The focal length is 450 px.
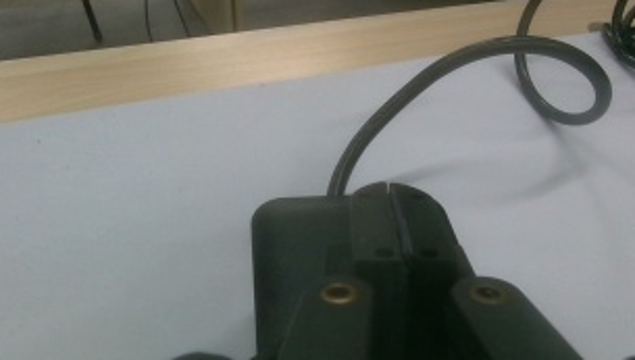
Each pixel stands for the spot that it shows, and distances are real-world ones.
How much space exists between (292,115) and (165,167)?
0.074m

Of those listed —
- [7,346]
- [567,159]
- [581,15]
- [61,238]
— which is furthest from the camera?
[581,15]

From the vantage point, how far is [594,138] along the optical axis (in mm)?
263

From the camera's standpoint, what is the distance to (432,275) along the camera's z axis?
7.7 cm

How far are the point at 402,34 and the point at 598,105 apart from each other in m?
0.187

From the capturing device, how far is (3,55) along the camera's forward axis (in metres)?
1.384

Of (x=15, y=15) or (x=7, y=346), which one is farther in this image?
(x=15, y=15)

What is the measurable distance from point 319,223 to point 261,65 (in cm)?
23.5

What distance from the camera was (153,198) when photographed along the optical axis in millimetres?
207

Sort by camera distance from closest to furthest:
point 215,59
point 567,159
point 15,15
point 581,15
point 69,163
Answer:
point 69,163
point 567,159
point 215,59
point 581,15
point 15,15

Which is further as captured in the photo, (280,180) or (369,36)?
(369,36)

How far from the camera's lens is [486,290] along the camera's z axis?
0.071 meters

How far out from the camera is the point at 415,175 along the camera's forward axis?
228mm

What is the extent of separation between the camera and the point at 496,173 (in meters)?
0.234

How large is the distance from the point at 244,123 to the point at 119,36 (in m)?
1.450

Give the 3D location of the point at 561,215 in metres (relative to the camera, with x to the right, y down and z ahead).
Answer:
(0.122, 0.018, 0.217)

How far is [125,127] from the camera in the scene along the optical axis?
23.7 cm

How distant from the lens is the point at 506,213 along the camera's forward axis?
0.707 ft

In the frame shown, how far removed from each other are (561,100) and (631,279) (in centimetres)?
13.6

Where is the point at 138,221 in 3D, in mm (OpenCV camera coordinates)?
(-76, 18, 198)

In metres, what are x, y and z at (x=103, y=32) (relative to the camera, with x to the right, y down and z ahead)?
(-0.685, -0.473, 1.501)

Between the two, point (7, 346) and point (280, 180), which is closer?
point (7, 346)

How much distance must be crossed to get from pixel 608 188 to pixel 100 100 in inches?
11.70
